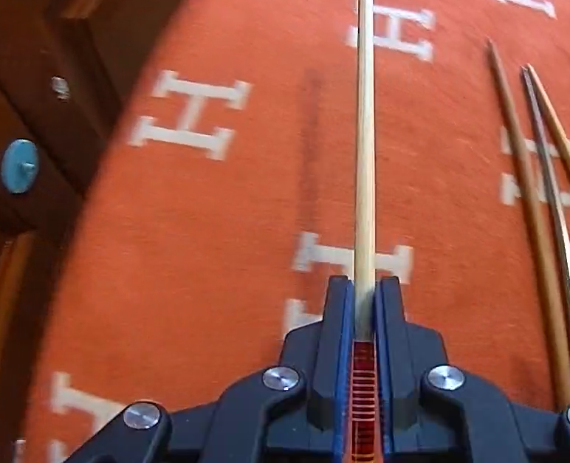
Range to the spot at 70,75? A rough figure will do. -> Roughly 31 centimeters.
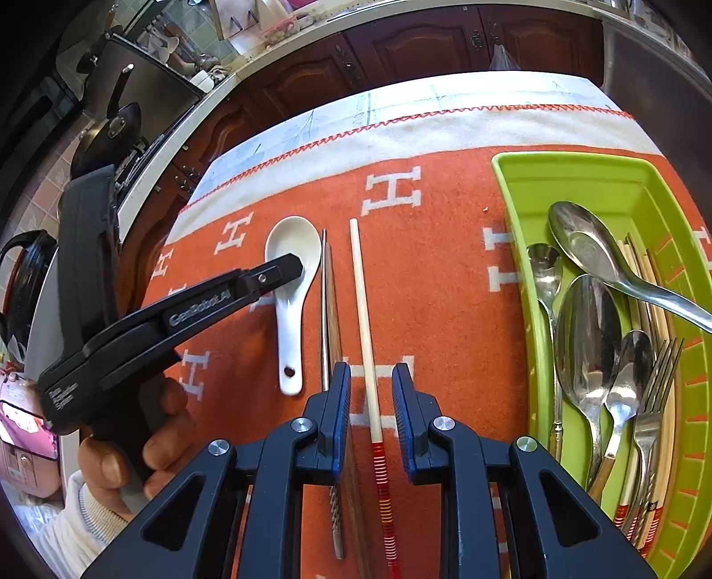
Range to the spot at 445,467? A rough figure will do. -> Roughly 7 centimeters.
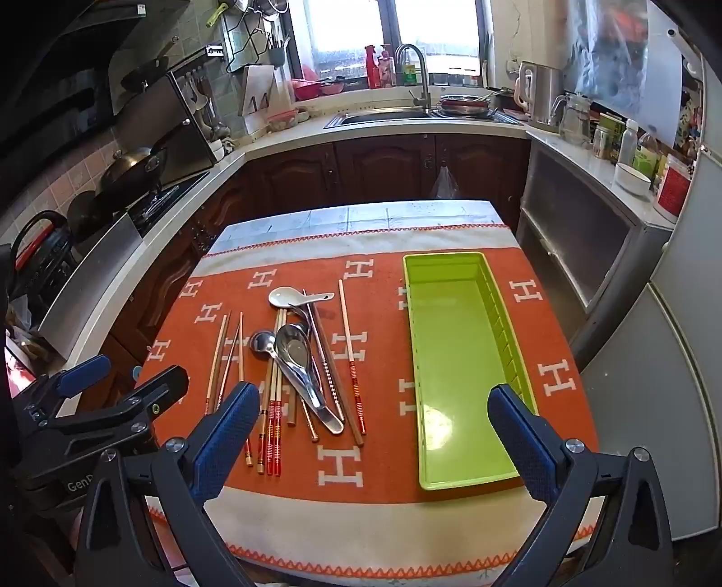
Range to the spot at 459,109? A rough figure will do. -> Roughly 90 centimeters.
